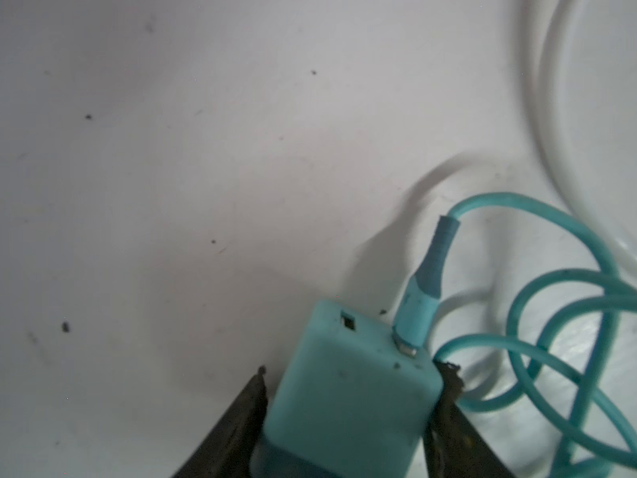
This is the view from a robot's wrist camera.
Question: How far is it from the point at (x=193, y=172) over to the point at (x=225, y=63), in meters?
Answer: 0.031

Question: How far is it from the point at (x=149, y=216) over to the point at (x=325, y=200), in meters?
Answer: 0.055

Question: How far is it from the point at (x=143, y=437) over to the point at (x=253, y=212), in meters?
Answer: 0.081

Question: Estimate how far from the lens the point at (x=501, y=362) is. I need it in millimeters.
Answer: 81

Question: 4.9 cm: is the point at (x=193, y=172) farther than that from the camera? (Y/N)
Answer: Y

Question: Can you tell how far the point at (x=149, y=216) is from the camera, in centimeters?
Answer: 8.8

